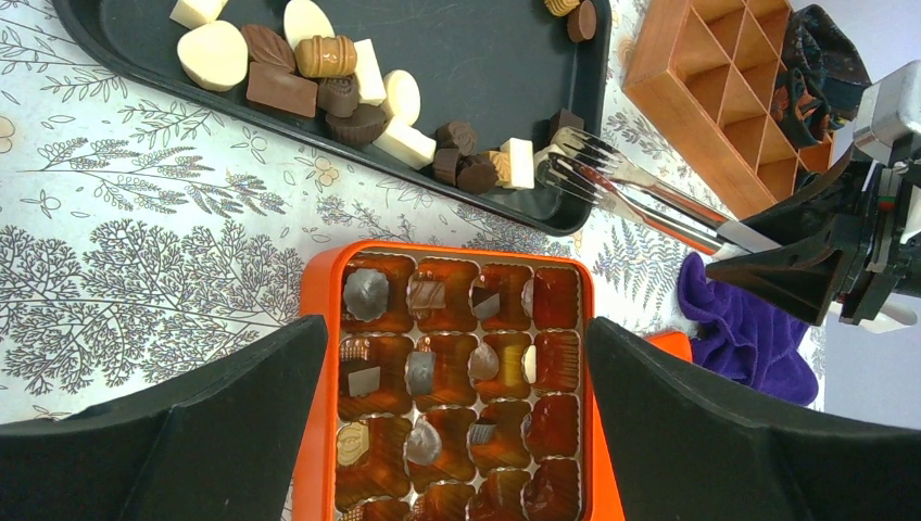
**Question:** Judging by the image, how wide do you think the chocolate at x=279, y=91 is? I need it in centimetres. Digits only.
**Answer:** 2.0

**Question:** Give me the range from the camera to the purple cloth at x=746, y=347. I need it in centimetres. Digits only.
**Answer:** 48.6

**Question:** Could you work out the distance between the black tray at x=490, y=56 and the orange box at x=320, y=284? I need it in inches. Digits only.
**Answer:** 9.0

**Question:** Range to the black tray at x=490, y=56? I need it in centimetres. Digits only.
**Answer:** 35.7

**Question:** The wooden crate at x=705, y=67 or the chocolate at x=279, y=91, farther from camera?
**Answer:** wooden crate

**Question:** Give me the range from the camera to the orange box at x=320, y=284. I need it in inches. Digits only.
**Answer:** 9.3

